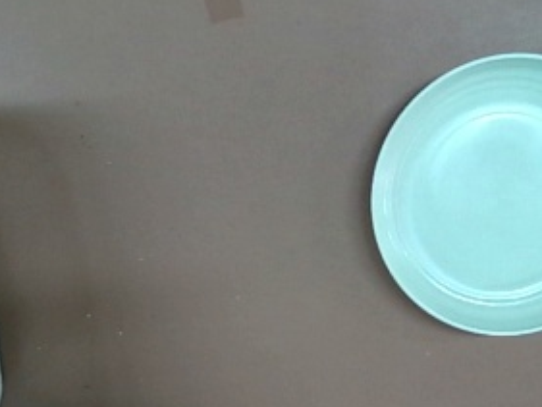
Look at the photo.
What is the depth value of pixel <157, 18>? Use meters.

Looks like 0.548 meters.

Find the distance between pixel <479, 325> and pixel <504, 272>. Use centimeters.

Somewhere around 4.3 centimeters.

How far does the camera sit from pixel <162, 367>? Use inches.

Close to 22.6 inches.

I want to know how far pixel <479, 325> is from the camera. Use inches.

It's about 21.4 inches away.

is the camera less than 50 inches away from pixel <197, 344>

yes

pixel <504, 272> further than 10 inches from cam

yes

